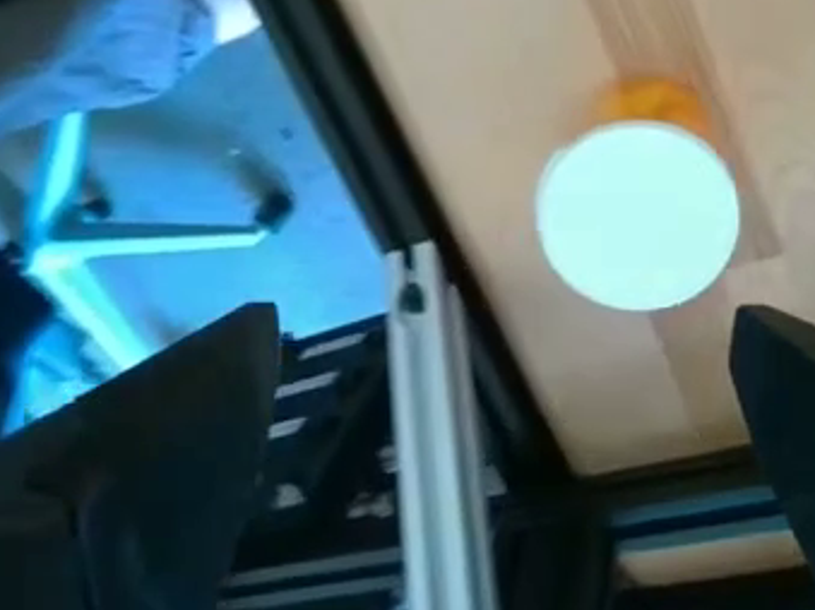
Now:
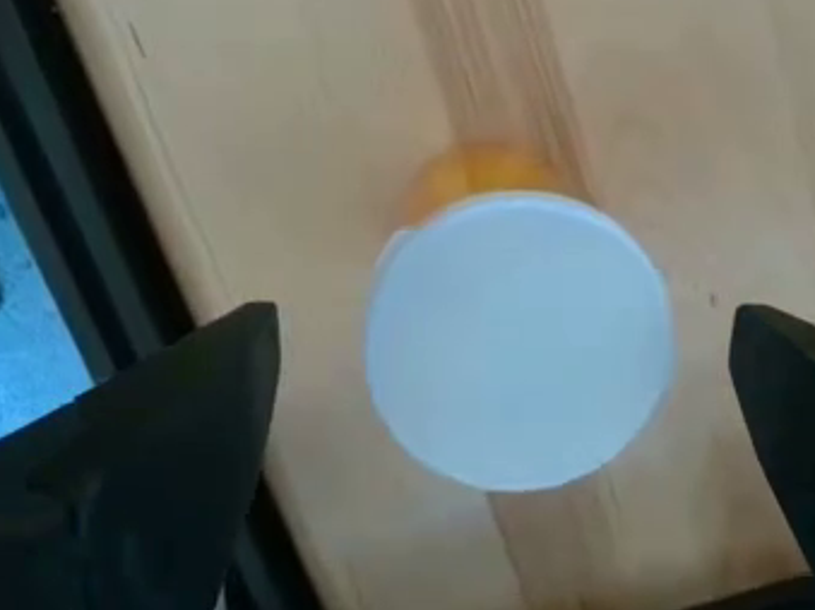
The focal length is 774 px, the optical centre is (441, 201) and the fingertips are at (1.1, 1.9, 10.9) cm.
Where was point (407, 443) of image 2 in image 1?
[573, 281]
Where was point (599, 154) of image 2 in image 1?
[729, 75]
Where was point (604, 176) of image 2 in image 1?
[734, 92]
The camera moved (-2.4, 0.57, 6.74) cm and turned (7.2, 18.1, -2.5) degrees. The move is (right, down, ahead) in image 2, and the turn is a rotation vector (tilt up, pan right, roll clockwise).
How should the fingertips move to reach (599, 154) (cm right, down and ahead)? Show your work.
In image 1: (729, 75)
Lens distortion: small
With the camera's turn undone = (729, 75) rotated by (-7.2, -18.1, 2.5) degrees = (473, 185)
Shift in x = 473 - 599 = -126 px
Pixels from centre = 473 - 441 = 32 px
Depth = (focal length × move right - pixels from centre × move ahead) / shift = (774 × (-2.4) - 32 × 6.74) / (-126) = (-1857.6 - 215.68) / (-126) = -2073.28 / (-126) = 16.5 cm
Right of the camera = (x - centre x) × depth / focal length = (599 - 441) × 16.5 / 774 = 3.4 cm
Down from the camera = (y - centre y) × depth / focal length = (154 - 201) × 16.5 / 774 = -1.0 cm
Offset = (right, down, depth) - fingertips = (3.4, -1.0, 16.5) - (1.1, 1.9, 10.9) = (2.3, -2.9, 5.6) cm
Would the fingertips close on that exact spot? no
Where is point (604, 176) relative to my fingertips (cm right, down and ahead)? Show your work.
In image 1: (734, 92)
Lens distortion: small
With the camera's turn undone = (734, 92) rotated by (-7.2, -18.1, 2.5) degrees = (477, 201)
Shift in x = 477 - 604 = -127 px
Pixels from centre = 477 - 441 = 36 px
Depth = (focal length × move right - pixels from centre × move ahead) / shift = (774 × (-2.4) - 36 × 6.74) / (-127) = (-1857.6 - 242.64) / (-127) = -2100.24 / (-127) = 16.5 cm
Right of the camera = (x - centre x) × depth / focal length = (604 - 441) × 16.5 / 774 = 3.5 cm
Down from the camera = (y - centre y) × depth / focal length = (176 - 201) × 16.5 / 774 = -0.5 cm
Offset = (right, down, depth) - fingertips = (3.5, -0.5, 16.5) - (1.1, 1.9, 10.9) = (2.4, -2.4, 5.6) cm
Would the fingertips close on that exact spot? no
